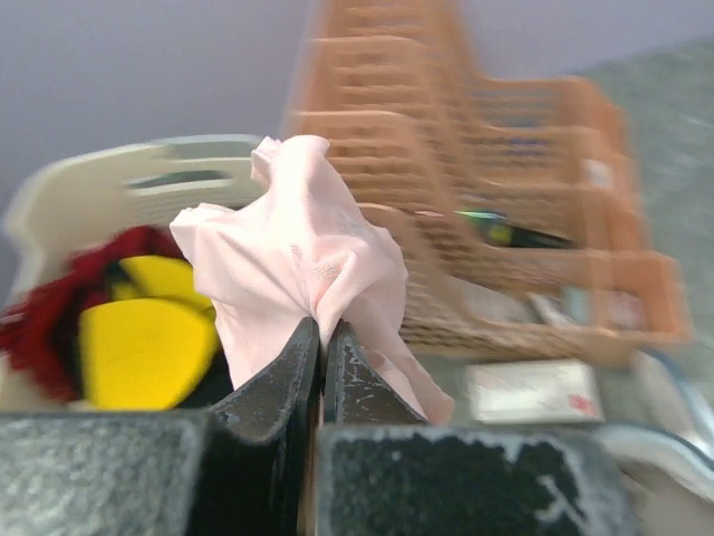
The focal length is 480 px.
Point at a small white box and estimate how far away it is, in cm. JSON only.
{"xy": [541, 391], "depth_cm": 46.1}
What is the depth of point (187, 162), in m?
0.492
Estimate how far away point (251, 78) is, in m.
0.614
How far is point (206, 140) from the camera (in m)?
0.471
